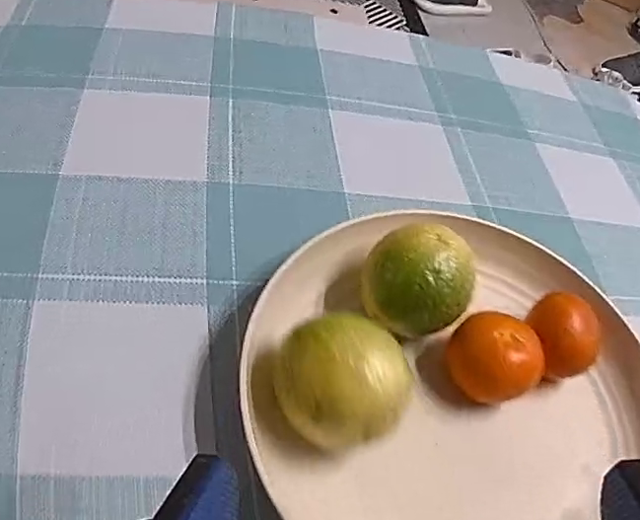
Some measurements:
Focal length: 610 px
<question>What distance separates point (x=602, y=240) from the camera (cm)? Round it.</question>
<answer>41 cm.</answer>
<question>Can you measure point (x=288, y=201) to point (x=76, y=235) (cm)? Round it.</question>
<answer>12 cm.</answer>
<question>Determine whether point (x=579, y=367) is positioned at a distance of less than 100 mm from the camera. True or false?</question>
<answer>False.</answer>
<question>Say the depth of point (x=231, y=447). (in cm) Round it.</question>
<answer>25 cm.</answer>
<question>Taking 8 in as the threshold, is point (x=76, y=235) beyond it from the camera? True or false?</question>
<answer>True.</answer>
